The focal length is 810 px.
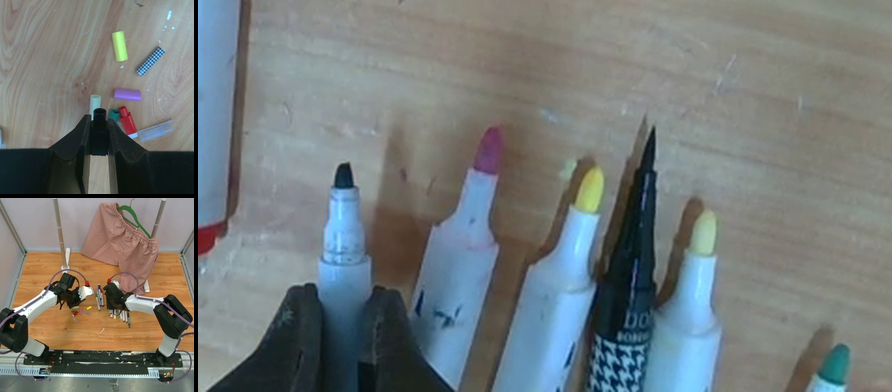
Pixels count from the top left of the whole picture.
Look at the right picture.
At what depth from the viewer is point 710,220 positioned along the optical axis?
15.1 centimetres

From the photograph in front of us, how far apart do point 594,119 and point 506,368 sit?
0.164 feet

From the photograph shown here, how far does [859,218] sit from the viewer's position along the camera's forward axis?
0.154m

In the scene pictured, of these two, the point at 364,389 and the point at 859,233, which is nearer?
the point at 364,389

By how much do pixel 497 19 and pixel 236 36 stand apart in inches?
1.82

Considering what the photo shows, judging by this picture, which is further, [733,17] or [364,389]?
[733,17]

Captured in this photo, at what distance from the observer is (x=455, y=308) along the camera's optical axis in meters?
0.147

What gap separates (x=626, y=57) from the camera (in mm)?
145

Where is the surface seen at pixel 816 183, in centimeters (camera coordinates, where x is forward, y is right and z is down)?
(15.2, 4.6, -0.2)

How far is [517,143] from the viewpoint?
5.81 inches

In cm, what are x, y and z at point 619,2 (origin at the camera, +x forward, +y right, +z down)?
(14.3, 1.2, -3.3)

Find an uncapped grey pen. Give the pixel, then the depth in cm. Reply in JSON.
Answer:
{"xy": [343, 241], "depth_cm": 12.9}

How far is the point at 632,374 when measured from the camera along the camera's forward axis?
15.2 centimetres

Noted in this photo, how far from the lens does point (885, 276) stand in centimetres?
15.6

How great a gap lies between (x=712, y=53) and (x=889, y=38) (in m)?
0.028

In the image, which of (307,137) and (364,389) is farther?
(307,137)

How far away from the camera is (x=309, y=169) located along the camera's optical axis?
5.79 inches
